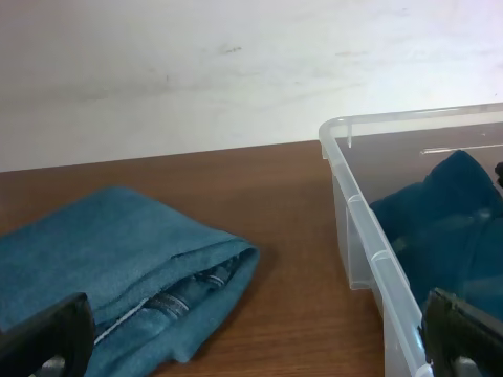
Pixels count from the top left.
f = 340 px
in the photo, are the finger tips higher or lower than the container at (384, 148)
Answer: lower
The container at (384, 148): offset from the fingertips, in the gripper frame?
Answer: right: 0.117 m / down: 0.035 m / forward: 0.239 m
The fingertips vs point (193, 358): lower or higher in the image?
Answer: higher
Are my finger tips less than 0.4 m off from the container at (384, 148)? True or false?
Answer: true
